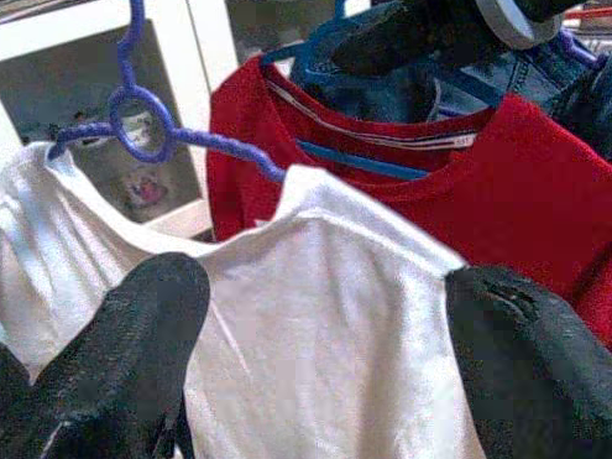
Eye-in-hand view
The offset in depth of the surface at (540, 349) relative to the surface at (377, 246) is -18.0 cm.
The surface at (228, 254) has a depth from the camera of 27.7 cm.
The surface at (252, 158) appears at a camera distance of 27.4 cm.
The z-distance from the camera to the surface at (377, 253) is 25.2 cm.
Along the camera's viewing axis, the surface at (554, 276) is 28.9 cm out.
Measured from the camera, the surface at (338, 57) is 30.3 cm away.
